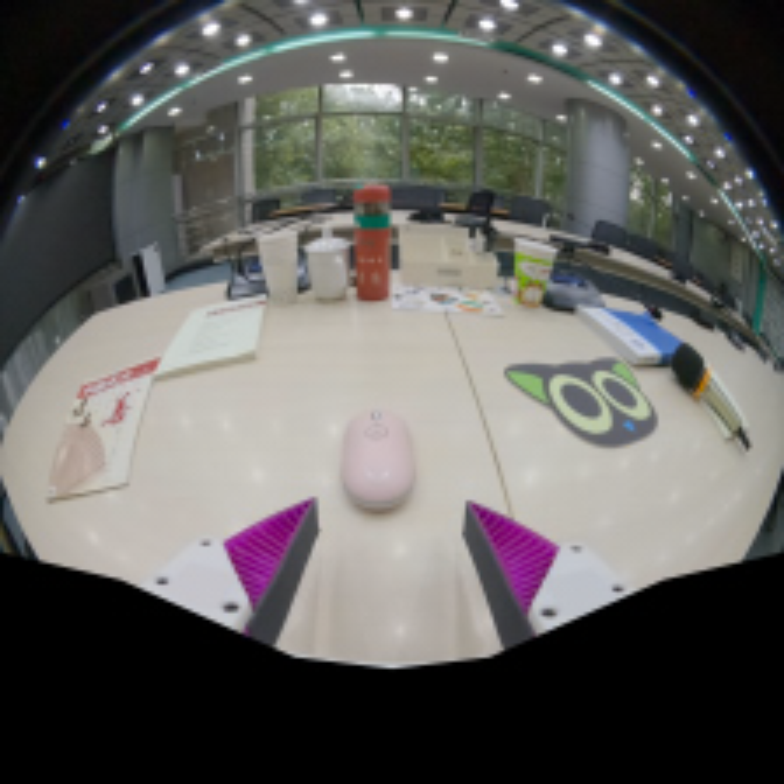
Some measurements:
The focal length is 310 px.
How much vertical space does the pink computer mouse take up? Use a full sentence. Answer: The pink computer mouse rises 3.0 cm from the table.
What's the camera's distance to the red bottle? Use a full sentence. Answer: In camera coordinates, the red bottle has a depth of 48.3 cm.
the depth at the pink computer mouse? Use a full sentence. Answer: The camera's distance to the pink computer mouse comes out to 24.5 cm.
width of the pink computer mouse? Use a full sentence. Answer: The real width of the pink computer mouse is roughly 5.3 cm.
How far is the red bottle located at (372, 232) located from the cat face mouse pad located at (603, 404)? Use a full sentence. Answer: Measured point to point, the red bottle located at (372, 232) and the cat face mouse pad located at (603, 404) are 45.3 cm apart.
